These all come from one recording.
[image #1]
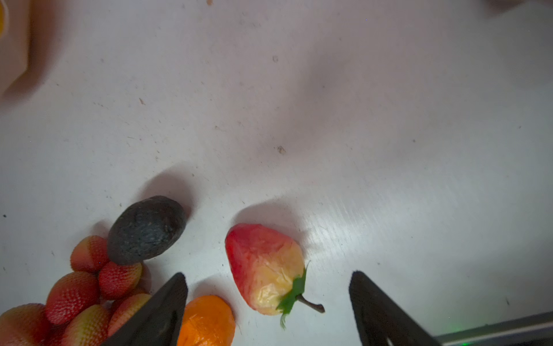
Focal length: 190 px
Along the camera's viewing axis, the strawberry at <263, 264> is 13.7 cm out.
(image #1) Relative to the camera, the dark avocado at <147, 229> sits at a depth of 16.1 cm.
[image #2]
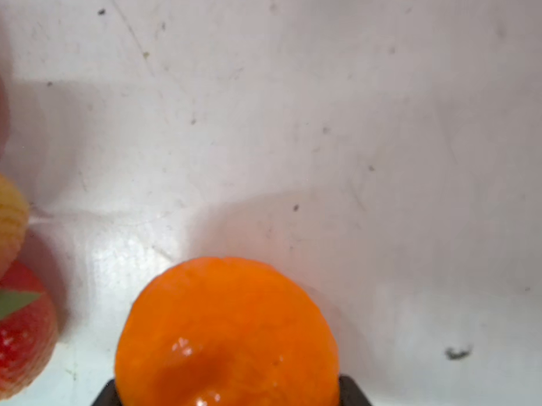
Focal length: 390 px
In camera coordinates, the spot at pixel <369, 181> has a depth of 11.4 cm.
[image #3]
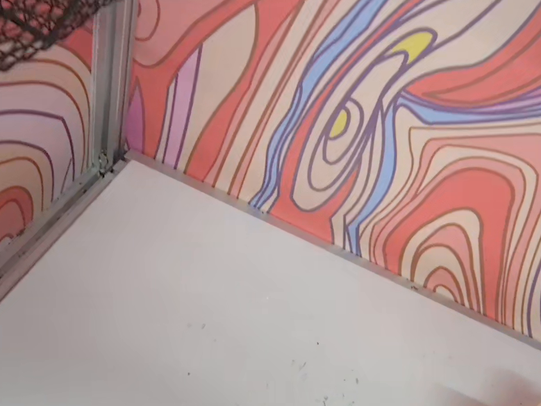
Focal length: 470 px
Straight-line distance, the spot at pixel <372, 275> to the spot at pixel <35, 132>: 41.4 cm.
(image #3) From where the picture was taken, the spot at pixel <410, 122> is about 54.1 cm away.
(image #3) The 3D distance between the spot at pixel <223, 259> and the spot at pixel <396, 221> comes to 22.7 cm.
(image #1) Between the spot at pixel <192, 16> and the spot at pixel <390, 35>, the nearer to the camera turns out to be the spot at pixel <390, 35>.
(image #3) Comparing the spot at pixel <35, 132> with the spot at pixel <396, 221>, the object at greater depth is the spot at pixel <396, 221>.
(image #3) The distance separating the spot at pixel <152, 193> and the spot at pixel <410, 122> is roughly 30.6 cm.
